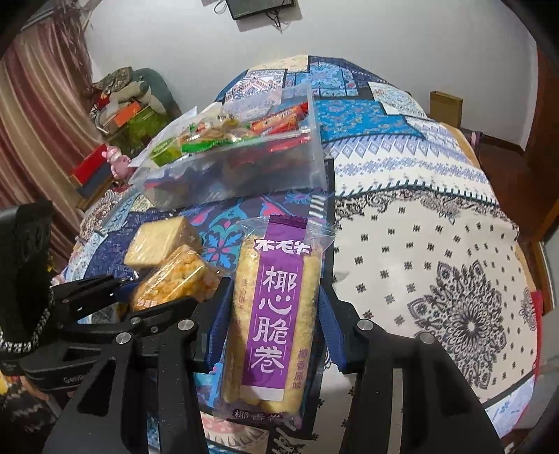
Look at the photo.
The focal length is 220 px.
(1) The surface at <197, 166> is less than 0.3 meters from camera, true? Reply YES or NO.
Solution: YES
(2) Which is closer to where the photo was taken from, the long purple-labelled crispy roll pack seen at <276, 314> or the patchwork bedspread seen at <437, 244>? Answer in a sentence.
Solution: Of the long purple-labelled crispy roll pack seen at <276, 314> and the patchwork bedspread seen at <437, 244>, the one in front from the camera's view is the long purple-labelled crispy roll pack.
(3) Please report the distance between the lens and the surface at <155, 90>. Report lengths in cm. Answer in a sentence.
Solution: Relative to the camera, the surface at <155, 90> sits at a depth of 124.4 centimeters.
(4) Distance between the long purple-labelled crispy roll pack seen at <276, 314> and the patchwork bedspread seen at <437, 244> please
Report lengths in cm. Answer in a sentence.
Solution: As the crow flies, the long purple-labelled crispy roll pack seen at <276, 314> to the patchwork bedspread seen at <437, 244> is 13.2 centimeters.
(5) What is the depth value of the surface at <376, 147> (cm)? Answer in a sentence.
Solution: In this image, the depth of the surface at <376, 147> is roughly 23.5 centimeters.
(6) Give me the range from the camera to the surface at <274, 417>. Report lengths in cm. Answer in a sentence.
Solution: The camera is separated from the surface at <274, 417> by 7.6 centimeters.
